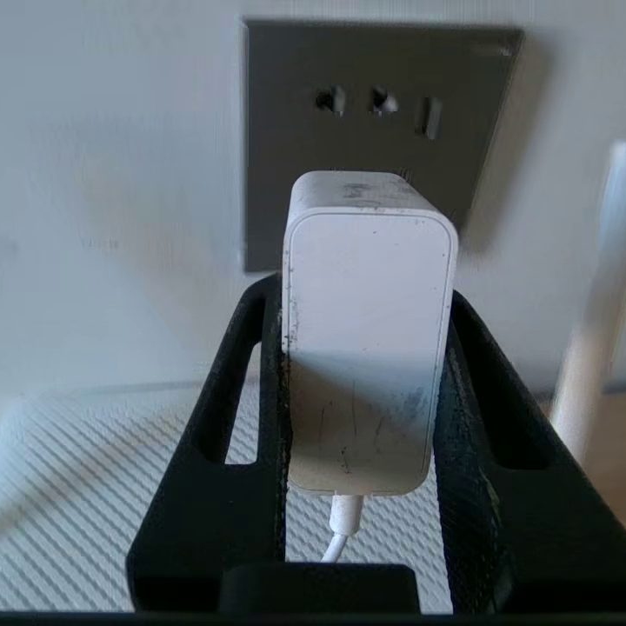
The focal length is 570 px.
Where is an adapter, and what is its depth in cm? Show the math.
Pixel: (369, 330)
Edge pixels: (282, 327), (446, 339)
Apparent size = √((446 − 282)² + (339 − 327)²) = 164 px
True size ≈ 2.8 cm
Depth = focal length × true size ÷ apparent size = 570 × 2.8 ÷ 164 = 9.7 cm
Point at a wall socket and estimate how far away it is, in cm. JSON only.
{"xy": [377, 96], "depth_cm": 18.3}
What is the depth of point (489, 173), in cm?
21.7
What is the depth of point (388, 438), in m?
0.10
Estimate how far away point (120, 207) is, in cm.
20.1
